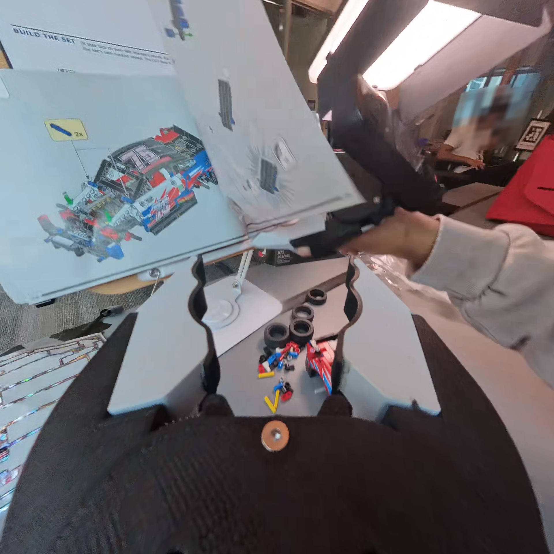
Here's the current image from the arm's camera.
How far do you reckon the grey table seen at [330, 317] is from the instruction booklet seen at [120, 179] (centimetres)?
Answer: 38.6 cm.
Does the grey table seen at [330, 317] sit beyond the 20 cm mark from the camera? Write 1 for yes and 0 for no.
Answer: 1
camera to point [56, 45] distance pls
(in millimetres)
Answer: 219 mm.
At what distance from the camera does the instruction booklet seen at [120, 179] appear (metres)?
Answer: 0.243 m.
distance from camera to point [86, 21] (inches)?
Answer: 9.2 in.
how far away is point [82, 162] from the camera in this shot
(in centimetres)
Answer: 22.5 cm.
